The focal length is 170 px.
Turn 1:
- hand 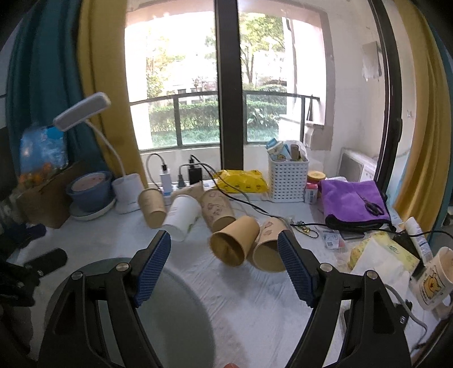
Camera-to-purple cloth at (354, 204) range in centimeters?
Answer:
33.3 centimeters
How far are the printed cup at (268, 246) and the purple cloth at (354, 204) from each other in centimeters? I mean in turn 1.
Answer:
24.9 centimeters
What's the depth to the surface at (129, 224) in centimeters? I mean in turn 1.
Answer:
38.5 centimeters
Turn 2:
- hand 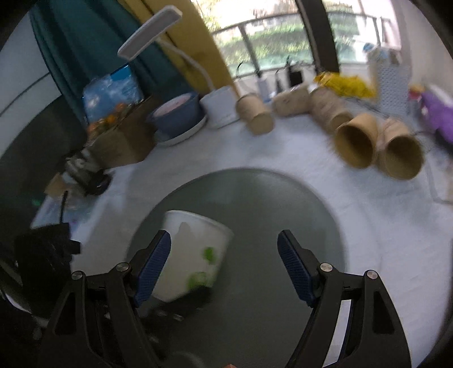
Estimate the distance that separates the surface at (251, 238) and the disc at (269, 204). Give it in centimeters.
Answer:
5.2 centimeters
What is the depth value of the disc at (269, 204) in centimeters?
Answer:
22.4 centimeters
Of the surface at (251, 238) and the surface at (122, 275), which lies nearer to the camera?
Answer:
The surface at (122, 275)
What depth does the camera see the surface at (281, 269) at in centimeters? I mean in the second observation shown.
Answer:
16.0 centimeters
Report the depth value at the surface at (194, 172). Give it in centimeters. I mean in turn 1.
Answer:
46.4 centimeters
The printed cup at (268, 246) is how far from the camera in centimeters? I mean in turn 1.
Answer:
28.4 centimeters
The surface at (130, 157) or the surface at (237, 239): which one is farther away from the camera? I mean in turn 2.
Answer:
The surface at (130, 157)
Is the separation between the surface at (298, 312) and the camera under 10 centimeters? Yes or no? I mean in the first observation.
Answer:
No
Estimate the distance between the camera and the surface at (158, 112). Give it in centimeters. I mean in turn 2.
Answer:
46.1 centimeters
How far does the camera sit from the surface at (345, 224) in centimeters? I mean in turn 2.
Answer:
16.2 centimeters
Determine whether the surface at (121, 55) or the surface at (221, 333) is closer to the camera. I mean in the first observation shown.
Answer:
The surface at (221, 333)
